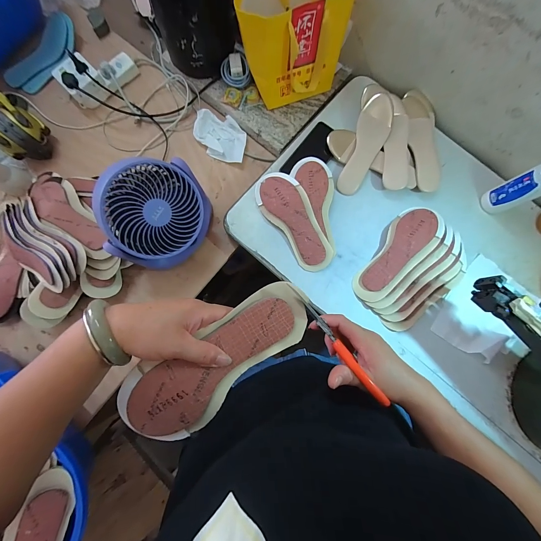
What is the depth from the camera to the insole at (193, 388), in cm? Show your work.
Opposite edges: (120, 417), (309, 302)
Real size parallel to the image plane ≈ 24.8 cm
Apparent size = √((309 - 120)² + (417 - 302)²) = 221 px
Focal length ≈ 260 px
Distance = focal length × real size / apparent size = 260 × 24.8 / 221 = 29.2 cm
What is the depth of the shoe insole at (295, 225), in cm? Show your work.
Opposite edges: (264, 177), (328, 264)
Real size parallel to the image plane ≈ 23.7 cm
Apparent size = √((328 - 264)² + (264 - 177)²) = 108 px
Distance = focal length × real size / apparent size = 260 × 23.7 / 108 = 57.1 cm
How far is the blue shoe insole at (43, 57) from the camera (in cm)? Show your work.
Opposite edges: (68, 15), (11, 87)
Real size parallel to the image plane ≈ 23.8 cm
Apparent size = √((68 - 11)² + (87 - 15)²) = 92 px
Distance = focal length × real size / apparent size = 260 × 23.8 / 92 = 67.3 cm
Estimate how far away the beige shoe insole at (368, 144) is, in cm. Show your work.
Opposite edges: (384, 92), (350, 195)
Real size parallel to the image plane ≈ 24.4 cm
Apparent size = √((384 - 350)² + (195 - 92)²) = 108 px
Distance = focal length × real size / apparent size = 260 × 24.4 / 108 = 58.7 cm
